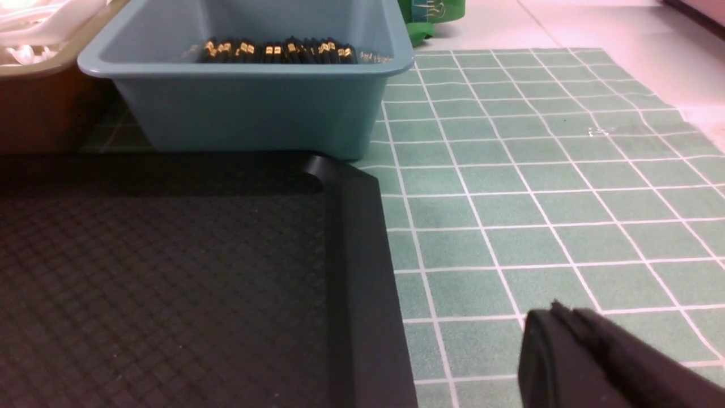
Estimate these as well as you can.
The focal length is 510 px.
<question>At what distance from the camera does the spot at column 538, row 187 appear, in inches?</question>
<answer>Approx. 16.2 inches.</answer>
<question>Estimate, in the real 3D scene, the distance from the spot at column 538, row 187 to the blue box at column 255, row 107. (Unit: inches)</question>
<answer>Approx. 9.0 inches.</answer>
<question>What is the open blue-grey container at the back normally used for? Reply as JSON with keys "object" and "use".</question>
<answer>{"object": "blue-grey bin", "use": "storing or sorting small items"}</answer>
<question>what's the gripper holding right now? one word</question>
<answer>Nothing</answer>
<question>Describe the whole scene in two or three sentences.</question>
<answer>A green surface with a white grid pattern fills the right side, with a pale surface beyond it. On the left is a black tray-like object, and behind it are a blue-grey bin with dark, thin items inside and part of a brown container with something white in it. A green object is partly visible at the top edge, and the dark gripper shows at the bottom right.</answer>
